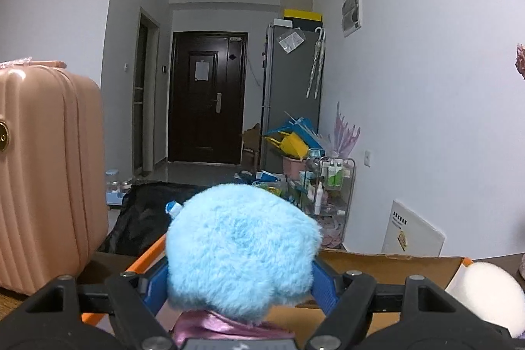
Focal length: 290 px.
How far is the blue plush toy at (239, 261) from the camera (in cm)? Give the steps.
Real size ~ 7.1 cm
Edge pixels: (168, 266), (314, 256)
Size in the image = sqrt((314 - 168)**2 + (266 - 256)**2) = 146 px
Distance from the camera = focal length * real size / size in the image = 290 * 7.1 / 146 = 14.1 cm
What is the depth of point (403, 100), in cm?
116.2
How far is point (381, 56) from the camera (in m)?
1.343
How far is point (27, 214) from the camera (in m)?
0.196
